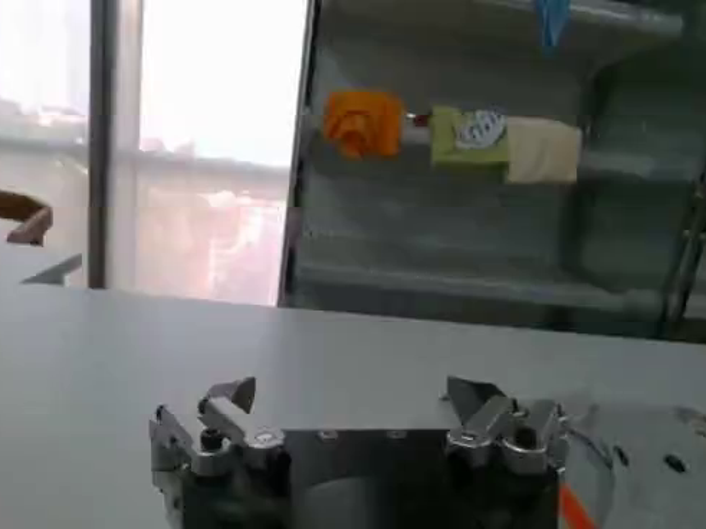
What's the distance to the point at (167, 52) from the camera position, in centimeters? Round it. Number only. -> 159
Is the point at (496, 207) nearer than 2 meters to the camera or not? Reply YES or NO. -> YES
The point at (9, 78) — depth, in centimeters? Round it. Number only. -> 157
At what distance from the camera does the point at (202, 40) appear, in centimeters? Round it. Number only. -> 159
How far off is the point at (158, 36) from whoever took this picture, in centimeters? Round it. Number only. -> 158
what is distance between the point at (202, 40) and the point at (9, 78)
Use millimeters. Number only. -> 688
